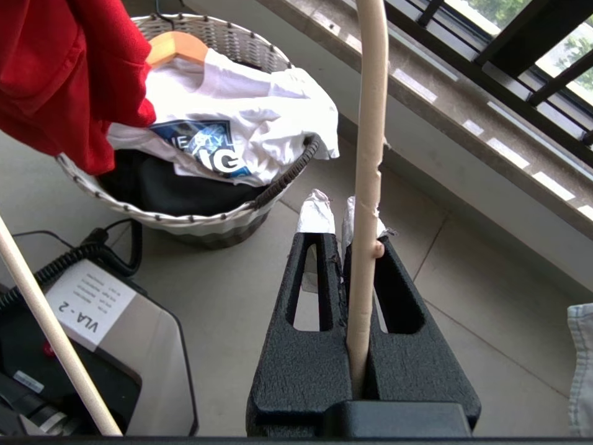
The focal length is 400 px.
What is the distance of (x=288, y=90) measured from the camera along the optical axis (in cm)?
61.4

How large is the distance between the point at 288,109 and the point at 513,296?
783mm

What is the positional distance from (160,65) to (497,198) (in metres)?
0.736

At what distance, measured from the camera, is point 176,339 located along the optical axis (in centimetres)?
59.1

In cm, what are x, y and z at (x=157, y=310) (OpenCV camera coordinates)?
(-20.5, 13.0, 59.7)

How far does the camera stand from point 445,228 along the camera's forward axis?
3.359 ft

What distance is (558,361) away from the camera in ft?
3.241

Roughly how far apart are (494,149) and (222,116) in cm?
52.7

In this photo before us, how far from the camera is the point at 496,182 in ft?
2.780

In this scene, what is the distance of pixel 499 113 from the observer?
2.643 ft

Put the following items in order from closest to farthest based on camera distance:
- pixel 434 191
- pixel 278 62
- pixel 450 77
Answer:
pixel 278 62 → pixel 450 77 → pixel 434 191

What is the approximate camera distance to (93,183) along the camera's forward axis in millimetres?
578

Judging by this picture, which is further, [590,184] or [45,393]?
[590,184]

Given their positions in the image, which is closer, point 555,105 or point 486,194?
point 555,105

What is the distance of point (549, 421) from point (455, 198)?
0.576 meters

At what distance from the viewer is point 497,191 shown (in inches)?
34.27

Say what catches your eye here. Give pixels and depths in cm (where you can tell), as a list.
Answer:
- basket (214, 218): 55.4 cm
- white printed T-shirt (227, 116): 60.0 cm
- wooden hanger (177, 46)

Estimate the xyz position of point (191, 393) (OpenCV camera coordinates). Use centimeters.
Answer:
(-15.1, 24.7, 58.2)
